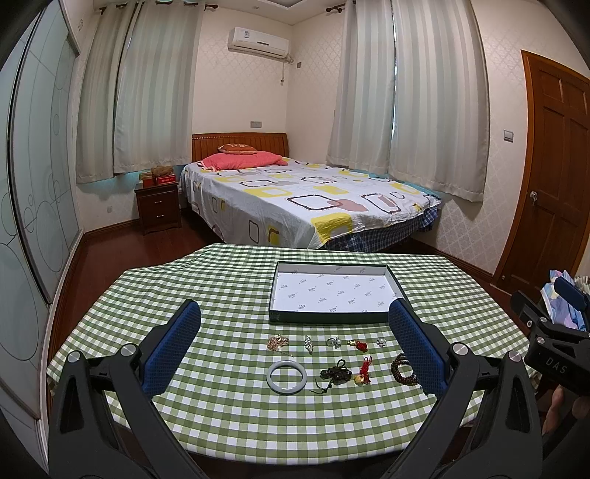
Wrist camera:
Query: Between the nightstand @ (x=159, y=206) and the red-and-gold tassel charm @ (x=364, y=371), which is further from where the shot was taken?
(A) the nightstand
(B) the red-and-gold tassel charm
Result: A
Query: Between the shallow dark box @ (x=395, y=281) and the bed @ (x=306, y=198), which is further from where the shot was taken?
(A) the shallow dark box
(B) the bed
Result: B
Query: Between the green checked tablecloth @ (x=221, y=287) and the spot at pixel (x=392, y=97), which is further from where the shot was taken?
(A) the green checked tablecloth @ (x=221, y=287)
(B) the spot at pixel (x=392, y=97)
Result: B
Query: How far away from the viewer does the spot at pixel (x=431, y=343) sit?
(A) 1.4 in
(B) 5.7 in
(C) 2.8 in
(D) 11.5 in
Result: C
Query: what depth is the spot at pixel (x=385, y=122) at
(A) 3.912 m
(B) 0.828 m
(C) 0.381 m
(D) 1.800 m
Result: D
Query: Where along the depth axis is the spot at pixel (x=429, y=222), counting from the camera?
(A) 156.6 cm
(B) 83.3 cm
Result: A
